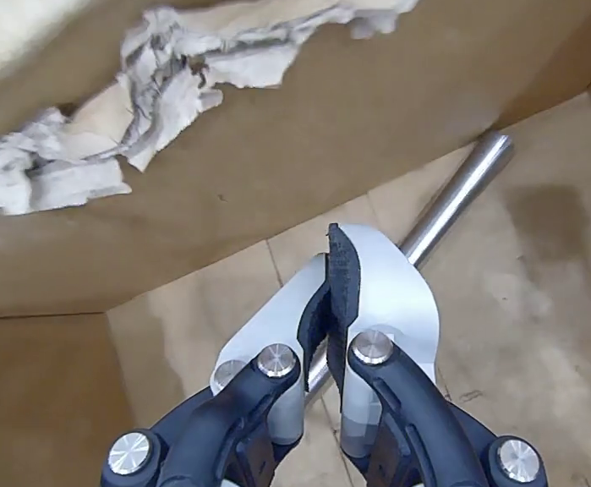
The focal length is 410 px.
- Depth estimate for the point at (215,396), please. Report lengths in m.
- 0.080 m
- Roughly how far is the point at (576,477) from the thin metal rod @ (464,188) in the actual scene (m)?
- 0.140 m
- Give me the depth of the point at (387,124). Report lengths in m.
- 0.132 m
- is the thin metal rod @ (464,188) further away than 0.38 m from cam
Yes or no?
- no
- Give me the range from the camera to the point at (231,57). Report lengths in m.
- 0.073 m
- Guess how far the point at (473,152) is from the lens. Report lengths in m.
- 0.183 m
